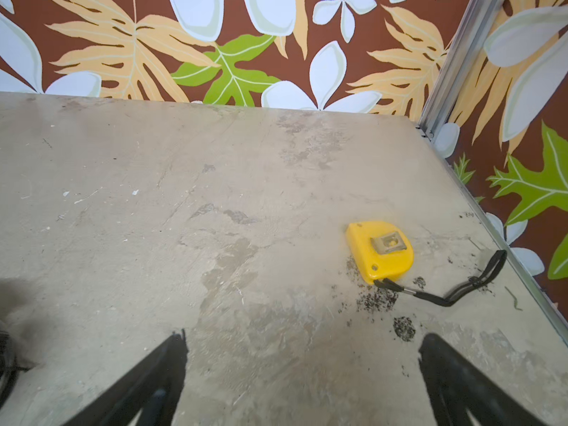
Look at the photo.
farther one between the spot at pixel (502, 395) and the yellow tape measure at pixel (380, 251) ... the yellow tape measure at pixel (380, 251)
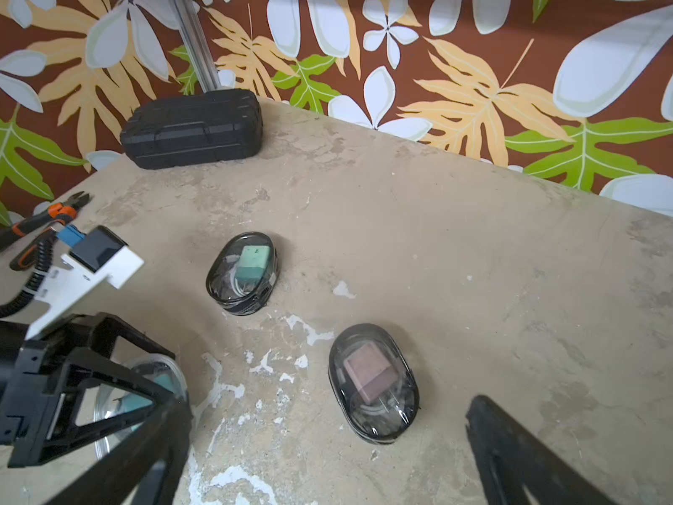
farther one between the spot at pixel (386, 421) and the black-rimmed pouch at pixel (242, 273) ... the black-rimmed pouch at pixel (242, 273)
